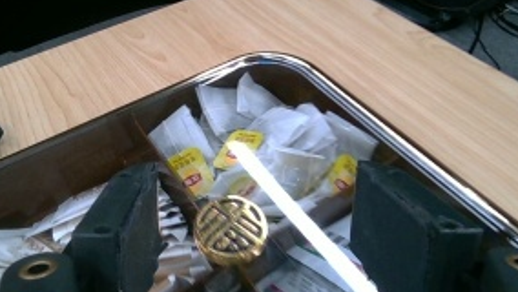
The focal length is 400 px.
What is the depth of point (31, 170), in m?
0.249
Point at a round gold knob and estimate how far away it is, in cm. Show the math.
Pixel: (230, 229)
Endpoints: (194, 230), (267, 230)
Apparent size = 267 - 194 = 73 px
Real size ≈ 3.3 cm
Depth = focal length * real size / apparent size = 400 * 3.3 / 73 = 18.1 cm
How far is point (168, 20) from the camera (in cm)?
43.9
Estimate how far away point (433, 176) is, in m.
0.220
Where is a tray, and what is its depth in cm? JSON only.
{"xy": [276, 62], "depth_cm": 29.2}
